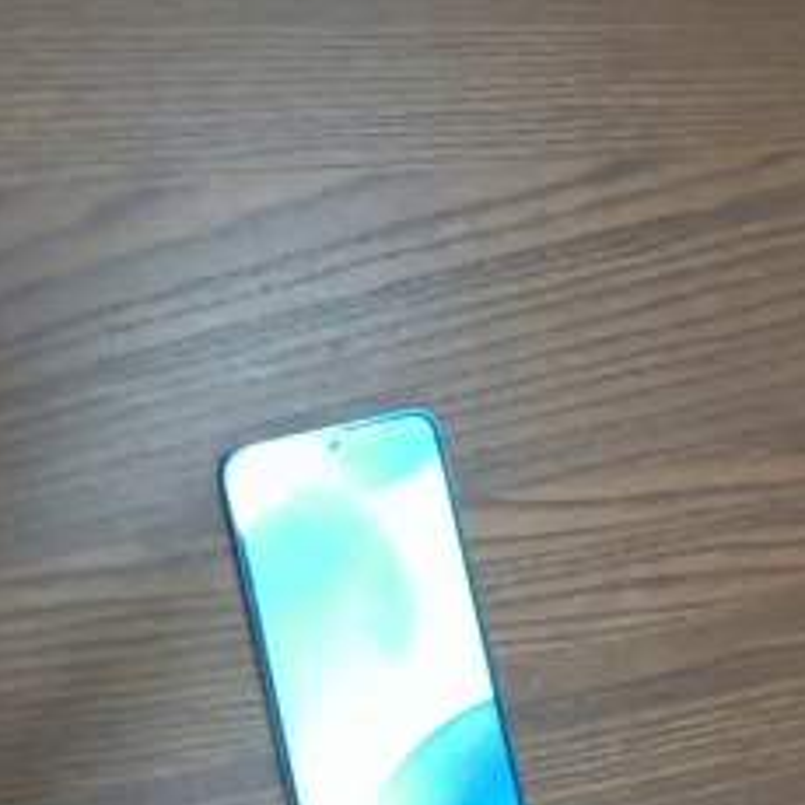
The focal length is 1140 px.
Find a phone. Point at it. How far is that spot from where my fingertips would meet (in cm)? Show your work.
Where the fingertips would meet: at (425, 695), depth ~ 9.5 cm
Phone: at (337, 495), depth ~ 38.0 cm
Forward = object depth - fingertip depth = 38.0 - 9.5 = 28.5 cm
Right of the fingertips ~ -3.2 cm
Down from the fingertips ~ 3.4 cm
Total distance = sqrt(forward**2 + right**2 + down**2) = sqrt(28.5**2 + (-3.2)**2 + 3.4**2) = 28.9 cm
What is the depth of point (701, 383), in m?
0.439
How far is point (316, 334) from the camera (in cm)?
39.6
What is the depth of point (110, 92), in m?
0.389
